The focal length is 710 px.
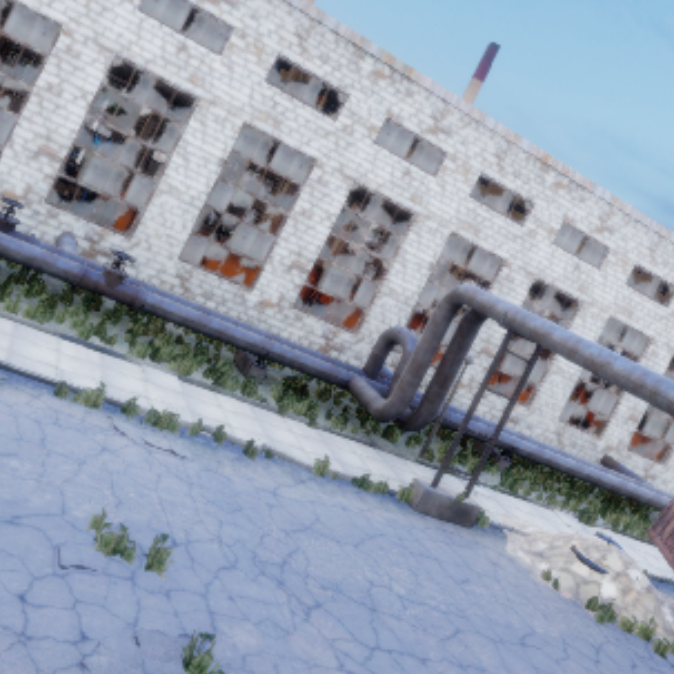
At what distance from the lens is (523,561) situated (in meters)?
17.6

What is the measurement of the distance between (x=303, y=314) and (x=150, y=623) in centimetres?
1752

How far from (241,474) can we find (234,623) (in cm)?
477

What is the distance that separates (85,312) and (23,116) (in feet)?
21.4

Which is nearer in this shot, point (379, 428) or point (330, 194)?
point (379, 428)

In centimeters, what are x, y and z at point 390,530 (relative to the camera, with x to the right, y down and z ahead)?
(112, 392, 1549)

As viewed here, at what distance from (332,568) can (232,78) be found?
16.1m

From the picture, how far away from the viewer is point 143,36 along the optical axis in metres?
21.1

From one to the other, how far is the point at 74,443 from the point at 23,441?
3.06 ft

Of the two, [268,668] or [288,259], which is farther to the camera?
[288,259]

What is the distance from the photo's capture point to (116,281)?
62.1ft

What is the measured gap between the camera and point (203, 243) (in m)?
27.0

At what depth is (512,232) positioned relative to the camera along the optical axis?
27.9m

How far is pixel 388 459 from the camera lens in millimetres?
20404

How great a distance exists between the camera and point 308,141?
23920 mm

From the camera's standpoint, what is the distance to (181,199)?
2311cm

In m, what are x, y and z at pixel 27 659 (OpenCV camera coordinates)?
(-3.06, 3.13, 7.59)

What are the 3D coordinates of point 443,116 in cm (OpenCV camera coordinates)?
(395, -820, 2535)

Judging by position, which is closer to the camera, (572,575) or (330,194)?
(572,575)

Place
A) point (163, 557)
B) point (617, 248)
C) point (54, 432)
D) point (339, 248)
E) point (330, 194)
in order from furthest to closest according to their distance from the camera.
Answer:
point (339, 248) → point (617, 248) → point (330, 194) → point (54, 432) → point (163, 557)

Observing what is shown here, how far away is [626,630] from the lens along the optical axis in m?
16.4

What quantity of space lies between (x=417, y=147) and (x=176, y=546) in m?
32.8

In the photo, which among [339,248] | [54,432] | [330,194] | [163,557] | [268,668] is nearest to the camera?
[268,668]
